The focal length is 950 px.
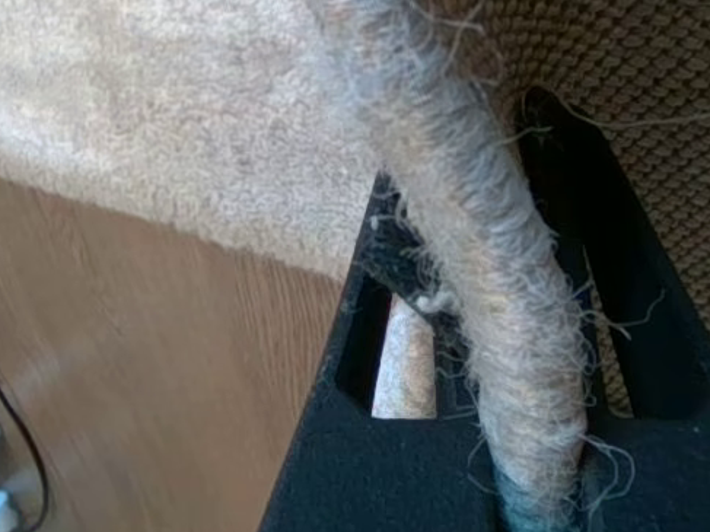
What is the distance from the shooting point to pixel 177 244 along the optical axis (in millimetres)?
524

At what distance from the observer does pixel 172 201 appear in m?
0.49

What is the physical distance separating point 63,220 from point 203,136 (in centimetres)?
21.2

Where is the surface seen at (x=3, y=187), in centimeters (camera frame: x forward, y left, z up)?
(65.1, 23.8, 5.4)

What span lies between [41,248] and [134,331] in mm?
97

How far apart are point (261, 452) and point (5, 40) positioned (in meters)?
0.29

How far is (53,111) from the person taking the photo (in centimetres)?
52.9

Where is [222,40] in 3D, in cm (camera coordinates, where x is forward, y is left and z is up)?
(39.3, 5.5, 9.5)

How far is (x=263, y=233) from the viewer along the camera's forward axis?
44.8cm

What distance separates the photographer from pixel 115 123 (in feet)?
1.61

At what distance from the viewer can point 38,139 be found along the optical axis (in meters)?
0.56

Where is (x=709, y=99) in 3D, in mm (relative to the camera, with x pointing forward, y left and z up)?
(168, -66, 30)

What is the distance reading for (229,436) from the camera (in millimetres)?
618

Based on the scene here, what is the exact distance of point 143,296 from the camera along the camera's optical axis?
58.9cm

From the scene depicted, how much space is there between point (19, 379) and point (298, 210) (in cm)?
51.8

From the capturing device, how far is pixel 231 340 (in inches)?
21.39
